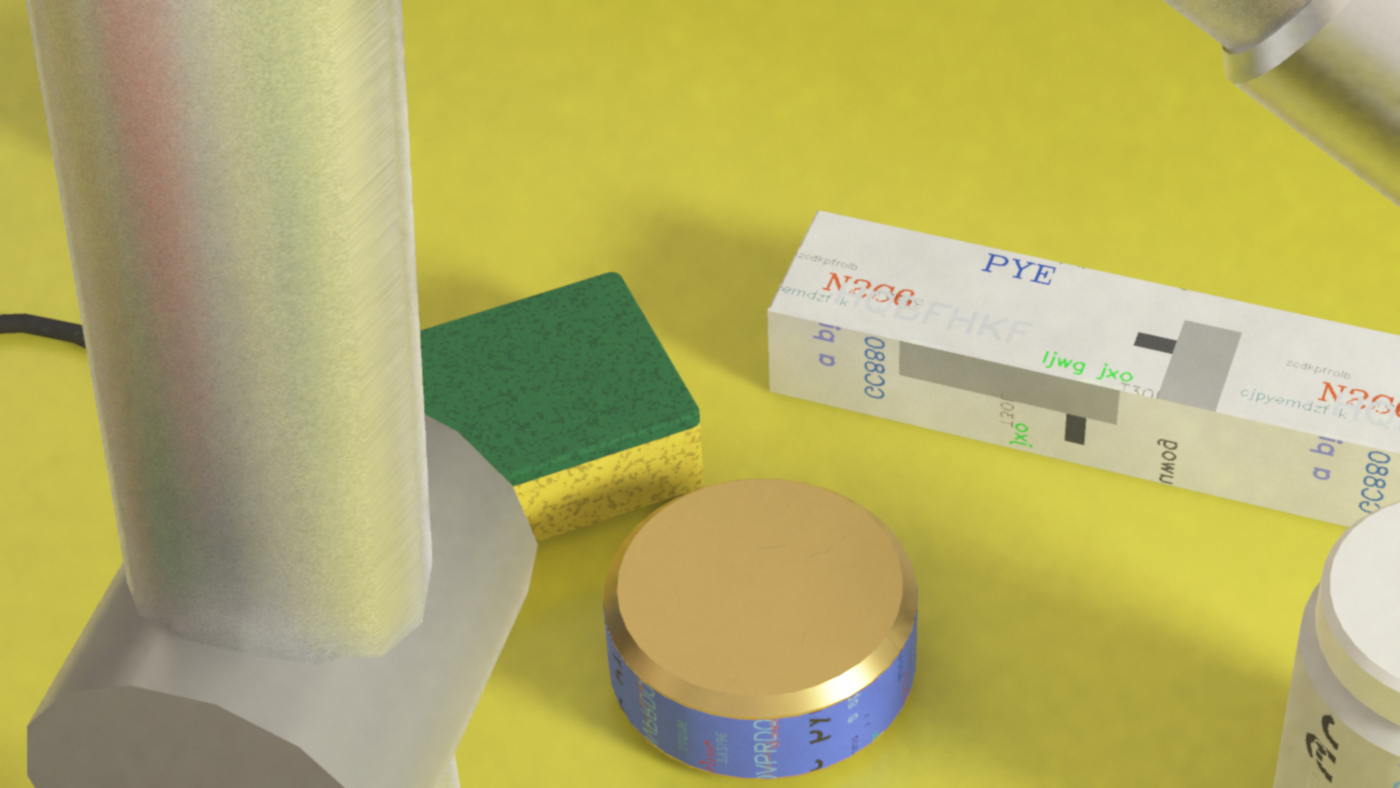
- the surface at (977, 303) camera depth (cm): 86.7
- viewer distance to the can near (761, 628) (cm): 78.4
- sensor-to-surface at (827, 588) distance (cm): 79.3
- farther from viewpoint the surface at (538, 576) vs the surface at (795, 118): surface at (795, 118)
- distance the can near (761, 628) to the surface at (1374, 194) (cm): 28.7
